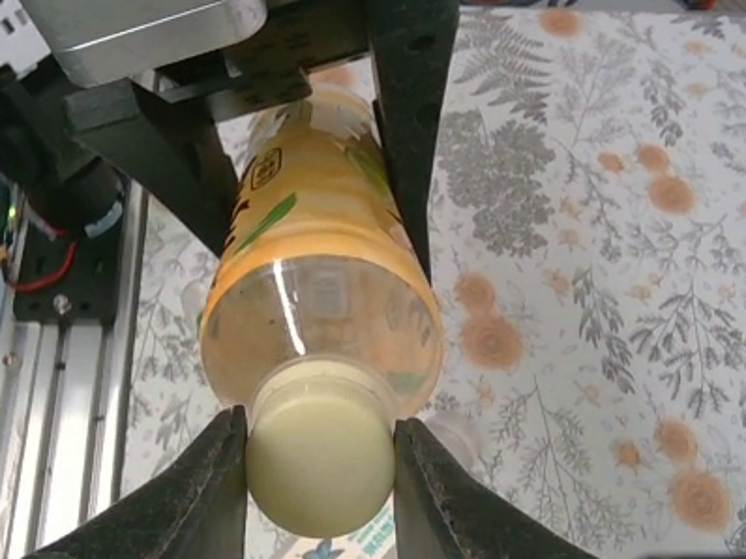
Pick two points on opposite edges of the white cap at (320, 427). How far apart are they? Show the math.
Actual size ≈ 3.5 cm
Opposite edges: (317, 537), (323, 359)
Size in pixels = √((323 - 317)² + (537 - 359)²) = 178 px
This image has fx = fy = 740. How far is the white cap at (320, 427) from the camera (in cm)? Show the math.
Depth = focal length × actual size / size in pixels = 740 × 3.5 / 178 = 14.6 cm
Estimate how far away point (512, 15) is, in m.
0.71
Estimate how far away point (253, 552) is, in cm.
45.4
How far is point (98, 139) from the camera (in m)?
0.19
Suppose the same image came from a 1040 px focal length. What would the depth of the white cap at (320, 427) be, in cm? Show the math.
Depth = focal length × actual size / size in pixels = 1040 × 3.5 / 178 = 20.4 cm
